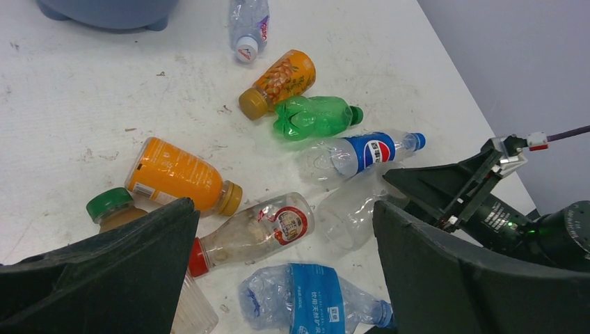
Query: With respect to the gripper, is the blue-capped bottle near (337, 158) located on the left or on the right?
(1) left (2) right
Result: 2
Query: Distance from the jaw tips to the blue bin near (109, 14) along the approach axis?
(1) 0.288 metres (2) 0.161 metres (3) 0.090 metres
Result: 1
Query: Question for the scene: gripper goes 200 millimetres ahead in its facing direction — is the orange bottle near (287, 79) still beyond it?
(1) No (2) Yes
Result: 2
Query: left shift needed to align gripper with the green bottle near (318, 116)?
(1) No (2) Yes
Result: 1
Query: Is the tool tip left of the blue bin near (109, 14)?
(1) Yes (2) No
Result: 2
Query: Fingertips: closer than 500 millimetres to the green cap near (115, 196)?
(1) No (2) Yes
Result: 2
